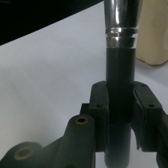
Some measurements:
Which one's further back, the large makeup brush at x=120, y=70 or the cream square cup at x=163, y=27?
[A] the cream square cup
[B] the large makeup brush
A
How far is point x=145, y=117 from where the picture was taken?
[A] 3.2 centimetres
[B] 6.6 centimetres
B
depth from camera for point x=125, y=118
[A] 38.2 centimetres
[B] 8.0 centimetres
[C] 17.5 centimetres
B
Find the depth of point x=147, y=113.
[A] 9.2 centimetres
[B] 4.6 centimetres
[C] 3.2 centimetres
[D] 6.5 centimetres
D
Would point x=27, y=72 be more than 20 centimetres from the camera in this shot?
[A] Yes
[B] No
A
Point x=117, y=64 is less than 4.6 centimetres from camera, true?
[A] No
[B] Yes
A
